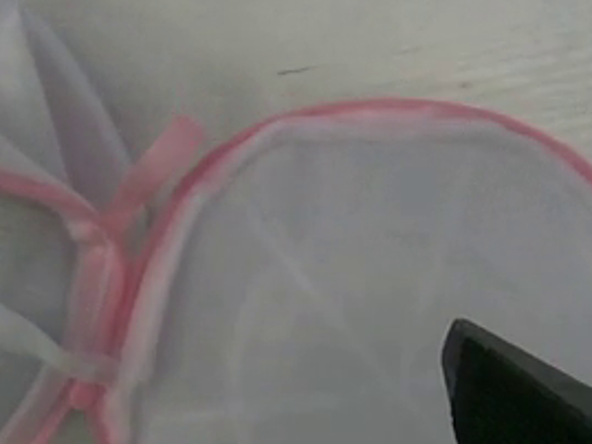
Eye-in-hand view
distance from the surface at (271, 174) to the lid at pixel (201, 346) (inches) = 2
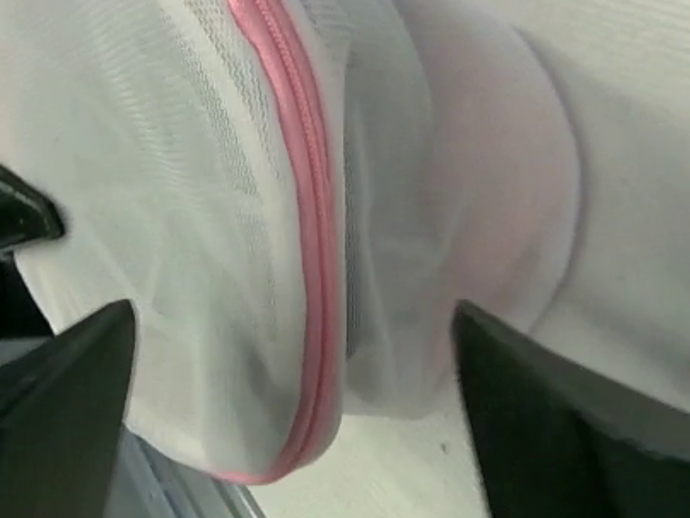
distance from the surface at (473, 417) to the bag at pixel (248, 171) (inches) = 3
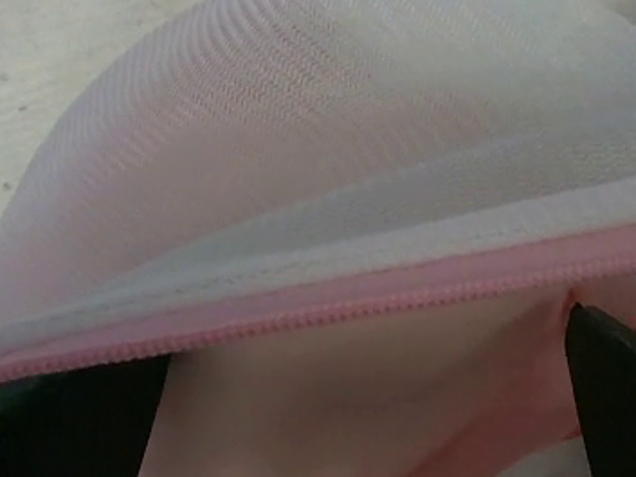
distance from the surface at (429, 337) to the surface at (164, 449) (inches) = 3
